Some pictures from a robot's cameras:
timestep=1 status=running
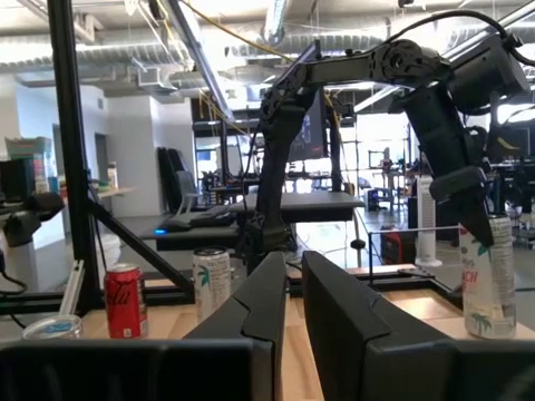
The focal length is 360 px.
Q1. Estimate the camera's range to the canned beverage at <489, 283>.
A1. 0.45 metres

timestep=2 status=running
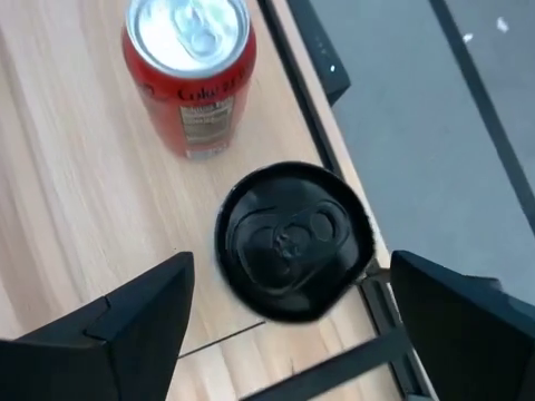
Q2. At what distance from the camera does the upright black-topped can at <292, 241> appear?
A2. 0.12 metres

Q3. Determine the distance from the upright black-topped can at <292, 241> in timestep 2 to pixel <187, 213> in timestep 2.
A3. 0.16 metres

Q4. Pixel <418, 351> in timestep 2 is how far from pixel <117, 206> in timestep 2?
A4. 0.23 metres

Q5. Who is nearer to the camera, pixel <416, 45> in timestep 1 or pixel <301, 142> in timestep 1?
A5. Pixel <416, 45> in timestep 1

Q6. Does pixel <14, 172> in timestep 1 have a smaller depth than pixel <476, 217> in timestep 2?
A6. No

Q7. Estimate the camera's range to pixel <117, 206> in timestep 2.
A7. 0.26 metres

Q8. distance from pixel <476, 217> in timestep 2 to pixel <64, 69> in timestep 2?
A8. 1.39 metres

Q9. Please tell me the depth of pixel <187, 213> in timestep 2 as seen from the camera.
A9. 0.27 metres

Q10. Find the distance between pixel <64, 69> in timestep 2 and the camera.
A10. 0.27 metres

